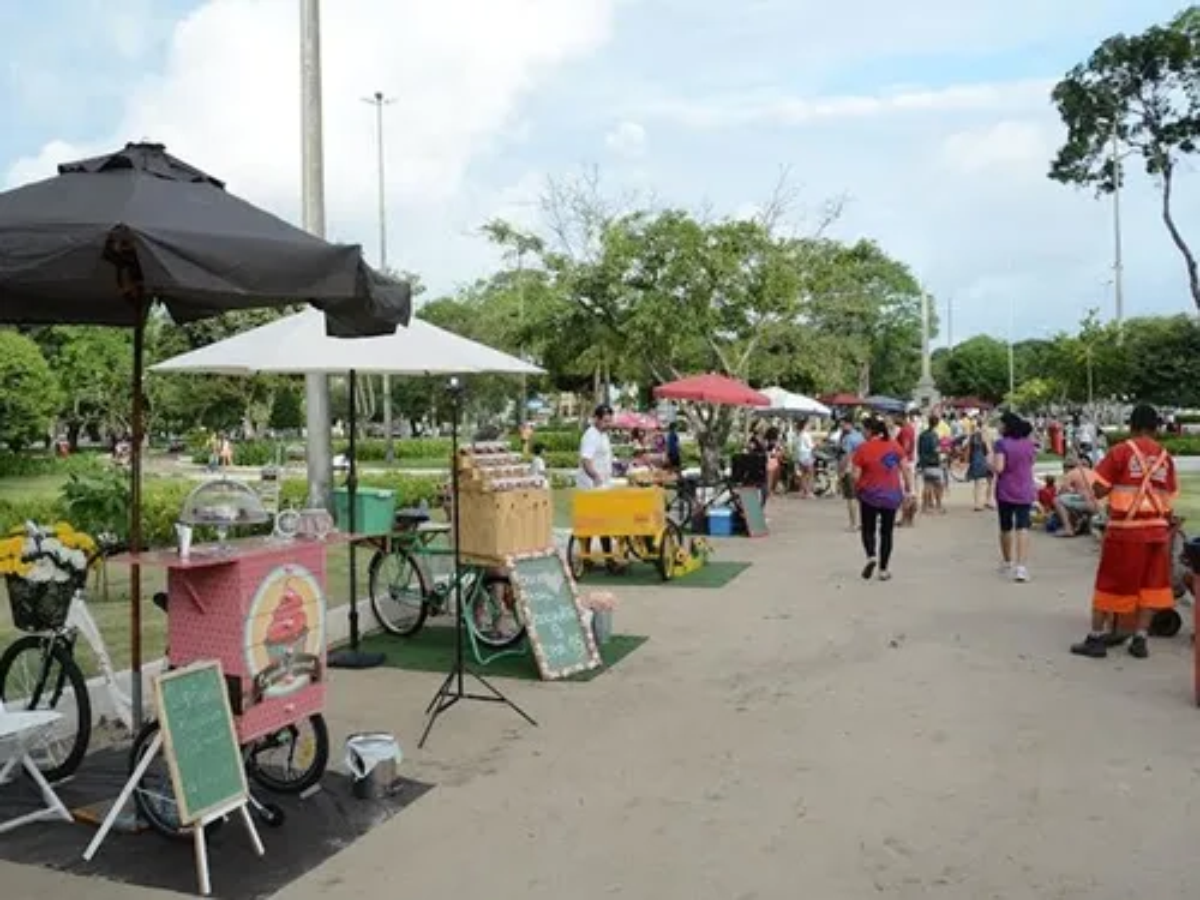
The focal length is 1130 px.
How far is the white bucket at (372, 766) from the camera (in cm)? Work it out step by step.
Opposite edges: (372, 732), (372, 799)
Actual size ≈ 29.9 cm
Size in the image = 799 − 732 = 67 px
Distance = focal length × actual size / size in the image = 1130 × 29.9 / 67 = 504.3 cm
